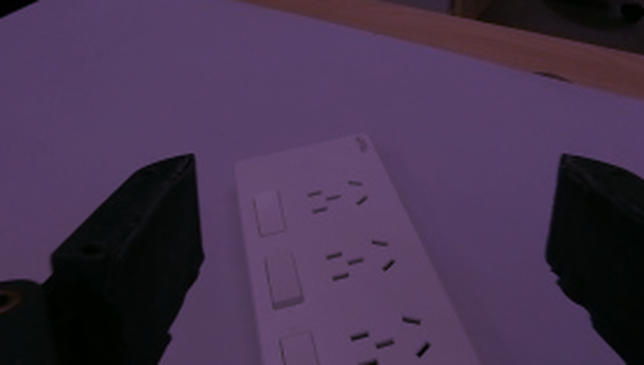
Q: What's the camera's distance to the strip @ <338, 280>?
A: 238 millimetres
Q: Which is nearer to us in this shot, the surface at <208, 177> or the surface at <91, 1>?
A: the surface at <208, 177>
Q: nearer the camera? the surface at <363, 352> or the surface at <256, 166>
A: the surface at <363, 352>
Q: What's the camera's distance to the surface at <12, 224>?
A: 322 millimetres
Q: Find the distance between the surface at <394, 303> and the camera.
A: 227 millimetres
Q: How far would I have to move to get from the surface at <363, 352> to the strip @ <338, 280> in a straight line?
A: 37 millimetres
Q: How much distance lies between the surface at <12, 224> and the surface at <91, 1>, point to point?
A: 349 millimetres
